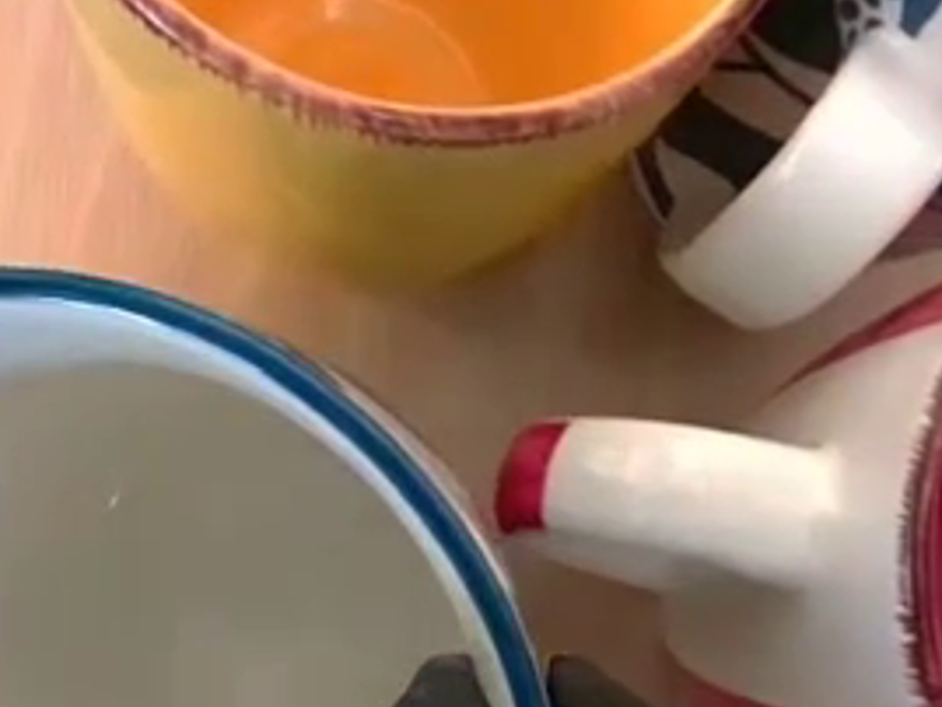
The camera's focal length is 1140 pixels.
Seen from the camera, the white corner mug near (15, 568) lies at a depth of 13.5cm.
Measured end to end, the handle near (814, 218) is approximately 3.9cm.
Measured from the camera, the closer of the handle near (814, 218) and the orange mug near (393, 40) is the handle.
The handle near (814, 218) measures 1.7cm across.
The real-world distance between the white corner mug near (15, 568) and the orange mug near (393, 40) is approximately 12.5cm.
